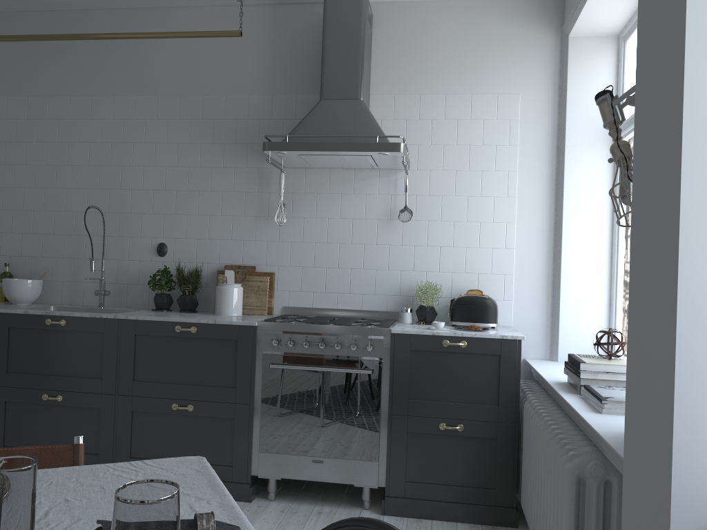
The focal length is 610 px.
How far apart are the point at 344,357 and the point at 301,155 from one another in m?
1.23

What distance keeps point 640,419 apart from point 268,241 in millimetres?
3077

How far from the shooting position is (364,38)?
3788mm

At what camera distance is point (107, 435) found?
3.65 meters

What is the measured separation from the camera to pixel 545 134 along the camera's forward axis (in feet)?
12.9

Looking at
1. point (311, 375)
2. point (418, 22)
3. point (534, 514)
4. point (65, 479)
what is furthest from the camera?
point (418, 22)

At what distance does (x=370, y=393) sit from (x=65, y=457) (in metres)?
1.92

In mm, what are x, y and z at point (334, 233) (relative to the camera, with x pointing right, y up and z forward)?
(-127, 210, 4102)

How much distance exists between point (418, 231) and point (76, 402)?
7.75 ft

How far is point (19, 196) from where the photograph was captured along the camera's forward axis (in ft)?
14.6

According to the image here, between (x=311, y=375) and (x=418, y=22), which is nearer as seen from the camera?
(x=311, y=375)

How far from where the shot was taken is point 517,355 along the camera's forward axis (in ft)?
10.9

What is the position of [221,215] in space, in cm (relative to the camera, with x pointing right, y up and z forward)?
(-91, 34, 423)

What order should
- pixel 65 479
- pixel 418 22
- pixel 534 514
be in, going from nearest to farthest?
pixel 65 479 → pixel 534 514 → pixel 418 22

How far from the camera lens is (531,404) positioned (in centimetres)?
313

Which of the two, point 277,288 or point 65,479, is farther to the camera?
point 277,288

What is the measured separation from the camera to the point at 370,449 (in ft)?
11.3

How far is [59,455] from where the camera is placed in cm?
176

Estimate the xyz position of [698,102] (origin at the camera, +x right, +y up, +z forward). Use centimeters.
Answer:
(75, 36, 134)

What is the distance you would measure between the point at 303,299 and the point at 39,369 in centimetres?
168

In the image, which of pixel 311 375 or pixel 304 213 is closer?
pixel 311 375

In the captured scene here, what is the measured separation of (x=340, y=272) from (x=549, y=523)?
2081mm

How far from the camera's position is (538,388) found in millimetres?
3486
